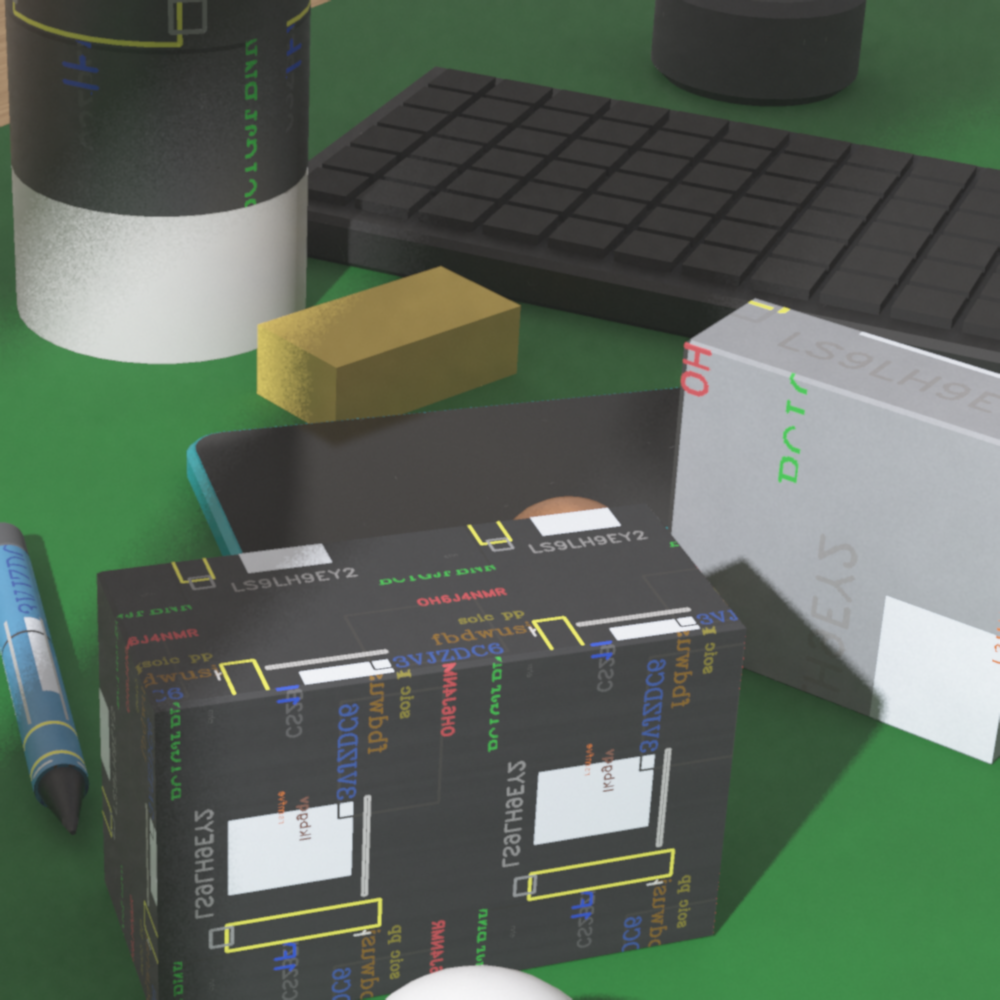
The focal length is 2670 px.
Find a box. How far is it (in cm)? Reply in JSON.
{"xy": [414, 755], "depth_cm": 43.8}
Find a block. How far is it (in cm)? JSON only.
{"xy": [388, 348], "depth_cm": 64.6}
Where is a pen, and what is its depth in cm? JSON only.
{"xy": [38, 687], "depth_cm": 52.3}
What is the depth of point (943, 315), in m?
0.685
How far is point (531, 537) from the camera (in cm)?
47.1
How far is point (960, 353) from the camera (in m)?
0.676
